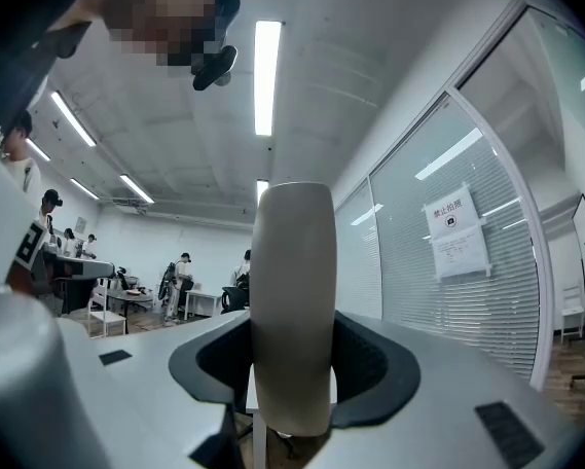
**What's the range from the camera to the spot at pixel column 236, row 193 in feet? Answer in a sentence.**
The spot at pixel column 236, row 193 has a depth from the camera of 14.6 ft.

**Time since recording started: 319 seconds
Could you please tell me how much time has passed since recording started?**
319 seconds

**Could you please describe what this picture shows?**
A wide-angle view from a gripper shows a long, pale, rounded object between black jaws, in a bright white room with several people in the background and glass panels on the right.

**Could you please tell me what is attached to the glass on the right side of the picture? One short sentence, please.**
It is a white paper sign with printed writing on it.

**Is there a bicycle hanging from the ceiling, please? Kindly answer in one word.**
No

